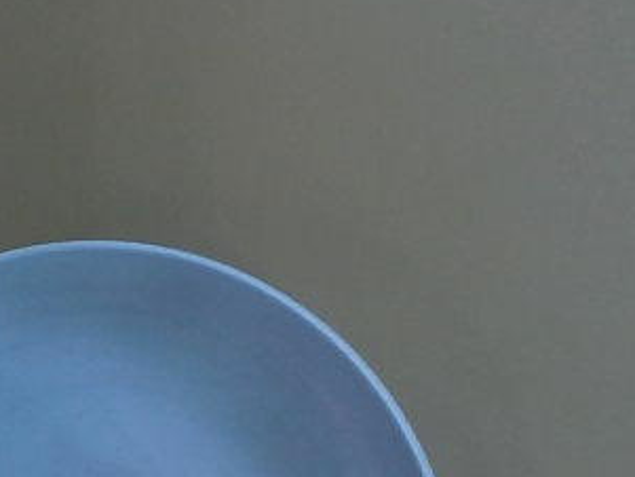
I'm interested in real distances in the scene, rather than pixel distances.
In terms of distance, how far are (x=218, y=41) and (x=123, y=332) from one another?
0.11 m

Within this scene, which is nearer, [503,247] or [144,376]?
[144,376]

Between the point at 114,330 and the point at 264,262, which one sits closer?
the point at 114,330

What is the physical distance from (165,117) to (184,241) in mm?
45

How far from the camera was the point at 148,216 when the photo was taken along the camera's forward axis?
34.0 cm

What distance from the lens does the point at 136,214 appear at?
34.0 centimetres

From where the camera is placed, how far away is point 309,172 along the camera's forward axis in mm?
346

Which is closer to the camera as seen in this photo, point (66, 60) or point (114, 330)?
point (114, 330)

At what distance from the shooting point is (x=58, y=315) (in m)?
0.32

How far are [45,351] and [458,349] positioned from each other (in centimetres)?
14.1

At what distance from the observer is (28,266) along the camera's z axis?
305 mm

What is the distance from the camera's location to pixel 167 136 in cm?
34.3

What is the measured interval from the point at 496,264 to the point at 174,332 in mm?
115

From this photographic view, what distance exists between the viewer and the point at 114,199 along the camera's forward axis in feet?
1.11

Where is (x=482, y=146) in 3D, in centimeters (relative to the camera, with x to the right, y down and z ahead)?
(5.8, -3.3, 35.2)

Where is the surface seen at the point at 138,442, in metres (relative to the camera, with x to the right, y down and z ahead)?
(-0.061, 0.069, 0.329)

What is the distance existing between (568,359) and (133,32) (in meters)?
0.19

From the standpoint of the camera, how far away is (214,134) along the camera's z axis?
34.5 centimetres

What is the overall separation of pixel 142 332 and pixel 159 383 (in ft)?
0.06

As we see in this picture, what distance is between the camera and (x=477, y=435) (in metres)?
0.34

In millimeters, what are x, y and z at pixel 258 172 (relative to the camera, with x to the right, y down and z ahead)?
(-21, -24, 345)
